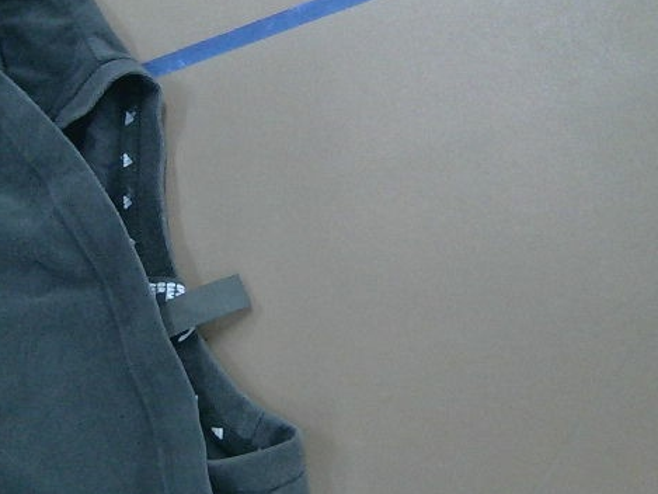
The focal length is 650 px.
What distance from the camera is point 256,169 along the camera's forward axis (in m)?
0.292

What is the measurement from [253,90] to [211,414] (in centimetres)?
14.7

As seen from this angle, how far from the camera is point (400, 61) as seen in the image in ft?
0.938

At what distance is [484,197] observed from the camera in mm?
267

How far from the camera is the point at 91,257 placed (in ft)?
0.929

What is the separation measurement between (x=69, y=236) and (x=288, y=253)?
0.098 m

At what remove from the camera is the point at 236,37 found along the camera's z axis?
1.006 ft

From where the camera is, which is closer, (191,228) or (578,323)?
(578,323)

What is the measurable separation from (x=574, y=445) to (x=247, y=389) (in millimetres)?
131

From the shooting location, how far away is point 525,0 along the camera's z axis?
0.278m

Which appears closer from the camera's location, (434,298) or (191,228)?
(434,298)

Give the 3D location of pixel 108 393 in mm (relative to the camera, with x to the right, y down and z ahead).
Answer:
(-94, 63, 275)

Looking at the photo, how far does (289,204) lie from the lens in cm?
28.5

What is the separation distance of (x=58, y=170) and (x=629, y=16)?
9.92 inches

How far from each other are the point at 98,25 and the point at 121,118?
51 millimetres

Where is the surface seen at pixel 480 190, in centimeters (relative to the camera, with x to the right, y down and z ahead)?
(6.2, -2.3, 26.8)

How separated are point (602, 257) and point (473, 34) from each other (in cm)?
10.8

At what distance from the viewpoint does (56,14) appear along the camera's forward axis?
1.068 ft

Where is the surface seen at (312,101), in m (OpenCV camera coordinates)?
(-0.008, -0.065, 0.292)

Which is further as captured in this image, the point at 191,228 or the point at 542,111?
the point at 191,228

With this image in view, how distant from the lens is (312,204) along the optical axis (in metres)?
0.283
